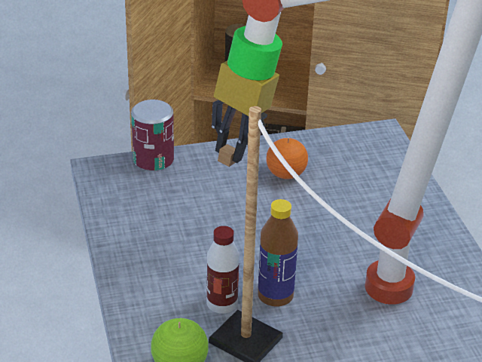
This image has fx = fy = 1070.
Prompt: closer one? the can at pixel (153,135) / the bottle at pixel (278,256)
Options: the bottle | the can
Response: the bottle

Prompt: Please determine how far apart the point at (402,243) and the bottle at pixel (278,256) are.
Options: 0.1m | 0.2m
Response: 0.2m

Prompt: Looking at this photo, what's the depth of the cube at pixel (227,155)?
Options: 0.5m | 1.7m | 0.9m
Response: 1.7m

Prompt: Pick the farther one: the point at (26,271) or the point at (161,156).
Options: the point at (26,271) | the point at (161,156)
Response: the point at (26,271)

